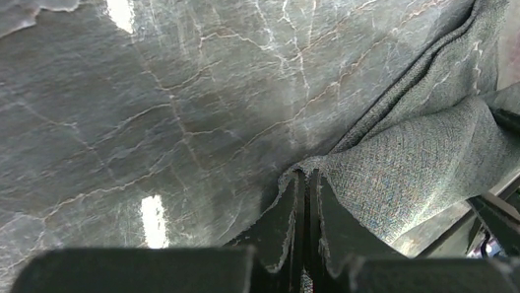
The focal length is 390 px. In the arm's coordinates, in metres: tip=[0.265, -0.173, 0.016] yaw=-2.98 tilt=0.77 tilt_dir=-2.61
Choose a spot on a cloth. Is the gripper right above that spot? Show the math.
Cloth: pixel (428, 149)
Where the gripper would land: (289, 164)
Offset right in the picture ≈ 0.069 m
Offset up in the picture ≈ -0.016 m, ignoring height (the point only appears above the landing spot because of the viewpoint)
Picture right, in the arm's axes = (cos(yaw), sin(yaw)) = (cos(-2.98), sin(-2.98)) = (-0.987, -0.161)
Picture up, in the arm's axes = (-sin(yaw), cos(yaw)) = (0.161, -0.987)
Move = offset right × picture right + offset up × picture up = 0.069 × (-0.987, -0.161) + (-0.016) × (0.161, -0.987) = (-0.071, 0.005) m
Target = tip + move = (0.265, -0.173) + (-0.071, 0.005) = (0.194, -0.168) m
Distance to move = √((-0.071)² + 0.005²) = 0.071 m
Lined up (within 0.02 m)? 0.071 ≥ 0.02, so no
